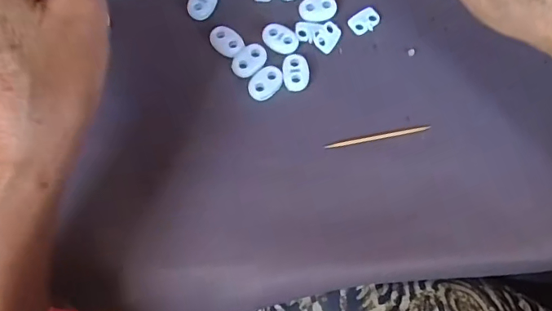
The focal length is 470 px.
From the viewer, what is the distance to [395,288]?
0.829ft

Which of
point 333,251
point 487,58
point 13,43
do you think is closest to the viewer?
point 13,43

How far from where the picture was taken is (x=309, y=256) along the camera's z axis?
0.24m

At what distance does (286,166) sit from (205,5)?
0.11 metres

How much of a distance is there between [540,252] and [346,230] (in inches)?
4.26

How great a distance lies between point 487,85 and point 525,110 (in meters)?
0.03

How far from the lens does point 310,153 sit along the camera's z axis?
0.846 ft

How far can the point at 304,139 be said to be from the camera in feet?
0.86

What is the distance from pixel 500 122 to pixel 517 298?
0.10 metres

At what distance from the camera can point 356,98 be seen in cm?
27.5

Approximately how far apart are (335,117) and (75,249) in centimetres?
16.2

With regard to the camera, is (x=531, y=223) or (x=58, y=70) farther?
(x=531, y=223)

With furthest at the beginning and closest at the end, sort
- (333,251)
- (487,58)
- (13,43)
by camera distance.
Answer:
(487,58)
(333,251)
(13,43)

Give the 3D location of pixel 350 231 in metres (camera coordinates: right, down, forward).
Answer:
(0.040, 0.041, 0.248)

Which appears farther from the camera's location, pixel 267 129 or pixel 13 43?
pixel 267 129

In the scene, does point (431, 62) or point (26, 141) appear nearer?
point (26, 141)

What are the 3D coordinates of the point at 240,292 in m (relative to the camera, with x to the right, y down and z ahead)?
(-0.019, 0.073, 0.245)

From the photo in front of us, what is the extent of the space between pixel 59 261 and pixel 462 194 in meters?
0.22

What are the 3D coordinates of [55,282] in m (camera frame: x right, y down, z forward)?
(-0.119, 0.068, 0.247)

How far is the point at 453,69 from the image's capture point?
0.906 ft

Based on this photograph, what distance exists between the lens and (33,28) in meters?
0.18

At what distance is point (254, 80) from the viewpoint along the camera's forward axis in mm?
274

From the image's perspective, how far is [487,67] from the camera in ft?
0.89
